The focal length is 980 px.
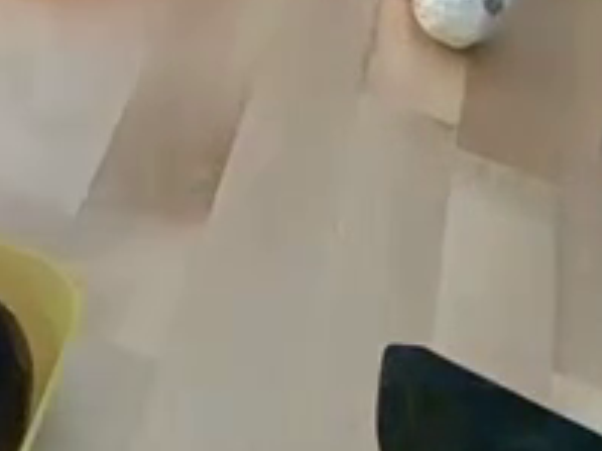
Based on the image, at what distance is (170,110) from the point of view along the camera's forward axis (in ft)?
1.363

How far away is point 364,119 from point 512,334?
11.4 centimetres

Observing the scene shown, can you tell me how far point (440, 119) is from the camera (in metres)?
0.462

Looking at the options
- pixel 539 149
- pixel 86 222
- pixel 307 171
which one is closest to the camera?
pixel 86 222

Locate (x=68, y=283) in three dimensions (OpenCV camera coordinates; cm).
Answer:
(-8.1, 2.0, 33.5)

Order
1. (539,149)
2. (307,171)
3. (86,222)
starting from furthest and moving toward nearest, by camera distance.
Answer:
(539,149) > (307,171) > (86,222)

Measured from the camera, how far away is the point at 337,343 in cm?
36.9

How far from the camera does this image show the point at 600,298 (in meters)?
0.424

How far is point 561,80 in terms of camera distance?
50.5 centimetres

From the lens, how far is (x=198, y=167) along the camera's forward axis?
1.310 ft

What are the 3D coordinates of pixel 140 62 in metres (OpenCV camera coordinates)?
(-0.071, -0.072, 0.426)

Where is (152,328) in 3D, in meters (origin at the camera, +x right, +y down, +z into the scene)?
(-0.053, 0.037, 0.347)

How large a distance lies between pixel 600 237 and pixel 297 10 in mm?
169

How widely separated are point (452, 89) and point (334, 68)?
0.057 m

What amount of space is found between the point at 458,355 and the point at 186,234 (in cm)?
11.1

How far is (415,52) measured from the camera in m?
0.486

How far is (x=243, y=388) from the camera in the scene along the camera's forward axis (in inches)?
13.56

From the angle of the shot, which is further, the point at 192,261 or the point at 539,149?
the point at 539,149

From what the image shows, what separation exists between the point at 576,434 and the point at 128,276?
28.1 cm

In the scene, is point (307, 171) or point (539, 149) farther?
point (539, 149)

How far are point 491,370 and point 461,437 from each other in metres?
0.302

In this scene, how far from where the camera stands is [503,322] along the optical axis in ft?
1.313
